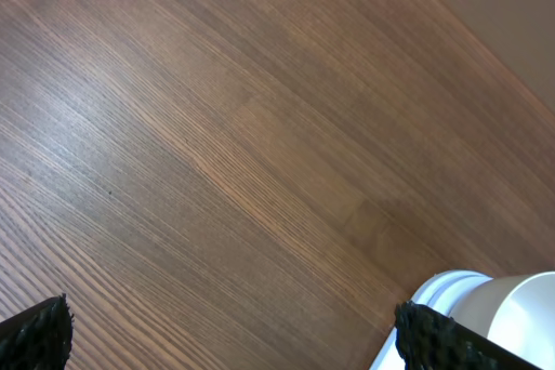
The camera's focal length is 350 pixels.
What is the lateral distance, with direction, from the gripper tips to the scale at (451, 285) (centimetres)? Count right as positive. 21.2
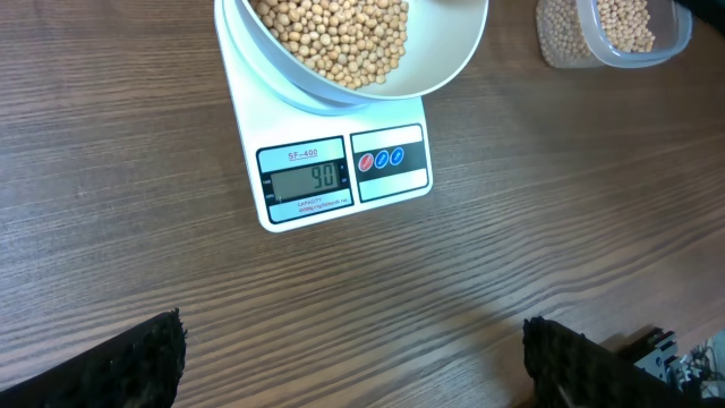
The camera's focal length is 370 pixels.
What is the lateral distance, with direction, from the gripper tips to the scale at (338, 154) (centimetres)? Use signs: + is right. -2.0
